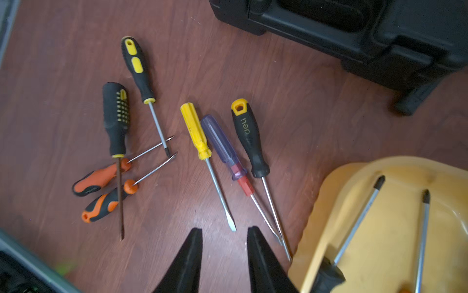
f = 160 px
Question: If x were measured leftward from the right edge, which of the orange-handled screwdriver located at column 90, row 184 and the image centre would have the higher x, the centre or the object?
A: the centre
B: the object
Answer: B

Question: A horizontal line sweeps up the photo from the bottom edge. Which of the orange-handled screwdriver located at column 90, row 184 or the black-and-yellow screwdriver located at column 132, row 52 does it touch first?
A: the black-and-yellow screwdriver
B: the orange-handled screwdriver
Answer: B

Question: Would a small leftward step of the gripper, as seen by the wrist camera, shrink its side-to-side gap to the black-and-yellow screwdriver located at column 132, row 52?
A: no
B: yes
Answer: B

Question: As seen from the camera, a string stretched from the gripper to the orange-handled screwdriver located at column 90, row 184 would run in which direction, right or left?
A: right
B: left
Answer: B

